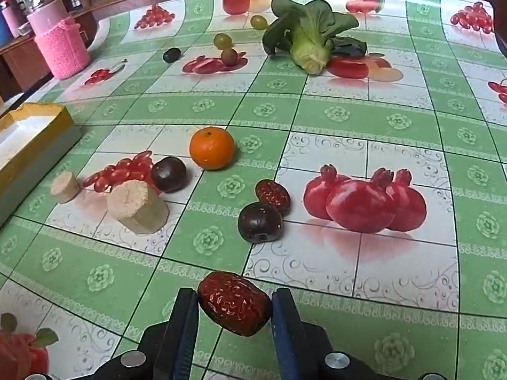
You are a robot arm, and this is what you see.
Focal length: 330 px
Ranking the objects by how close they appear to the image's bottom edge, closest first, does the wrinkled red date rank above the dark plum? Yes
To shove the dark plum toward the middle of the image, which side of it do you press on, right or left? Left
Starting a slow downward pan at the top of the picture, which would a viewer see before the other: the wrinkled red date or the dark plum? The dark plum
